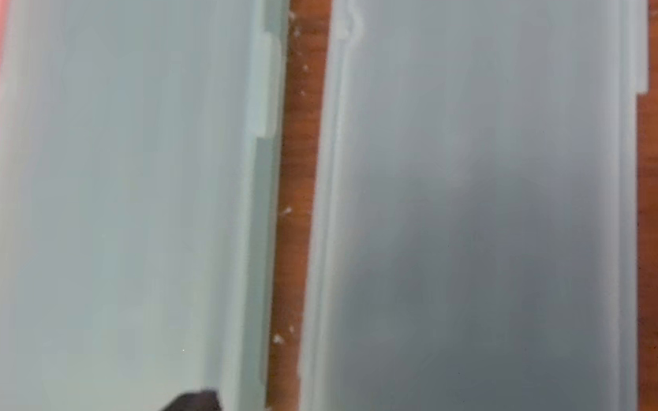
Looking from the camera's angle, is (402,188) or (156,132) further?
(156,132)

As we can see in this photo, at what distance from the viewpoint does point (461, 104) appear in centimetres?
12.3

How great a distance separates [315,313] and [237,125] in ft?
0.16

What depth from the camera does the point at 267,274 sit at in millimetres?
147

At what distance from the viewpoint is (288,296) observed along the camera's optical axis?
0.498ft

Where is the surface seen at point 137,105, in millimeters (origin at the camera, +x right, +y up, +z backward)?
(-49, 26, -152)

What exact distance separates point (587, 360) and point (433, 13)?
0.08 m

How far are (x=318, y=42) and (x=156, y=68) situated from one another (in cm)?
4.3

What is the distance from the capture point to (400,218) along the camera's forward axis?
0.13m

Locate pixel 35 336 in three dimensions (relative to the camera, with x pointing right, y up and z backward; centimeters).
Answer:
(-6.9, -2.8, -15.5)

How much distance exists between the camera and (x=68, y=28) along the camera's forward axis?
16.1 cm

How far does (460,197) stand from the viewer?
0.399 ft

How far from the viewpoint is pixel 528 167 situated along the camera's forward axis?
117 millimetres

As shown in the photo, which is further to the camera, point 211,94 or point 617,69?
point 211,94

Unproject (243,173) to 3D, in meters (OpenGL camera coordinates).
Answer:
(-0.020, 0.008, -0.140)

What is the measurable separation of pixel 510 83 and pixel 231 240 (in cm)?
7.7

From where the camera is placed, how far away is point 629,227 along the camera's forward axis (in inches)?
4.32

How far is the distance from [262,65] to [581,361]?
0.10m

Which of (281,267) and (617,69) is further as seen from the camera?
(281,267)

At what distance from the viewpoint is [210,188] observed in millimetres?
143

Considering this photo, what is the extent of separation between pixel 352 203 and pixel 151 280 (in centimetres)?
5.3
